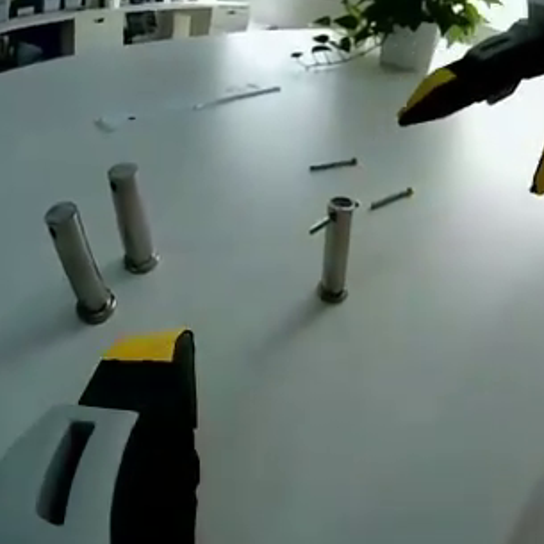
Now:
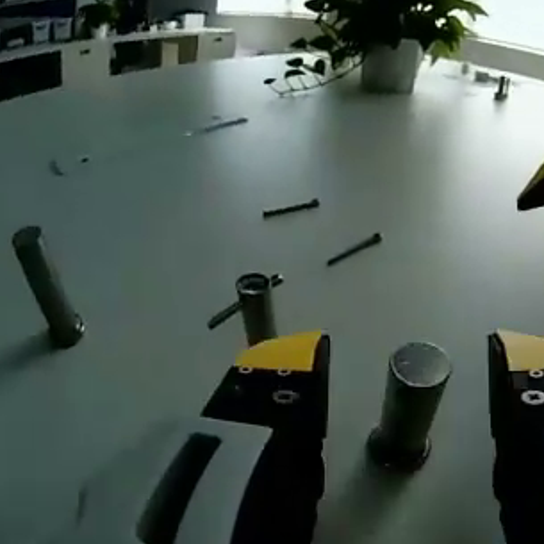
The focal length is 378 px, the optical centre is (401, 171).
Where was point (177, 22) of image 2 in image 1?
out of view
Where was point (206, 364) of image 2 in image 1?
[276, 280]
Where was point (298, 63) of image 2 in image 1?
[324, 39]
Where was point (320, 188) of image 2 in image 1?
[355, 148]
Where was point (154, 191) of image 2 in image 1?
[206, 146]
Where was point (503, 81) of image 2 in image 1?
hidden
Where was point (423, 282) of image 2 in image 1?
[449, 227]
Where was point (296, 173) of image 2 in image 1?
[333, 137]
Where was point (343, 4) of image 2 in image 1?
out of view
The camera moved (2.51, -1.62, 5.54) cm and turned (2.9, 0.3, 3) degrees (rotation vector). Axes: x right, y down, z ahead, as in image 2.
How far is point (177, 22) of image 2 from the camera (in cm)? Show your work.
Same point in image 1: out of view, so can't triangulate
Estimated depth ~ 306.4 cm
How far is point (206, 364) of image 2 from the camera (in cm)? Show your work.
Same point in image 1: (276, 280)
Lens distortion: too large to triangulate
Estimated depth ~ 15.1 cm
